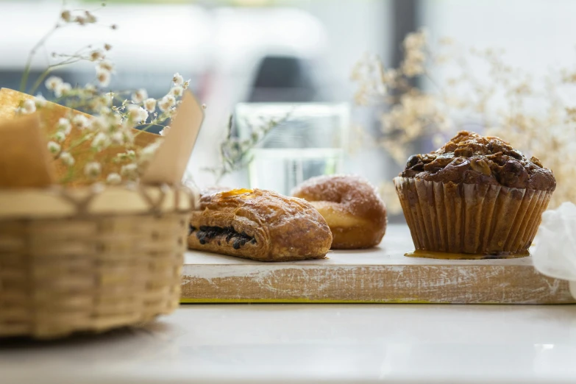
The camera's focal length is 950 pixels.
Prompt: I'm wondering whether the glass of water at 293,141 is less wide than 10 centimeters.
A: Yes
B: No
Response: A

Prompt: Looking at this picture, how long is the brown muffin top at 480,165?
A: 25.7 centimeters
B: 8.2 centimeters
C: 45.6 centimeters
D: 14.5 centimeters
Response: B

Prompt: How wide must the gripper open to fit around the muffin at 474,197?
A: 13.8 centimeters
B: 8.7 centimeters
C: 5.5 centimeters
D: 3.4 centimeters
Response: B

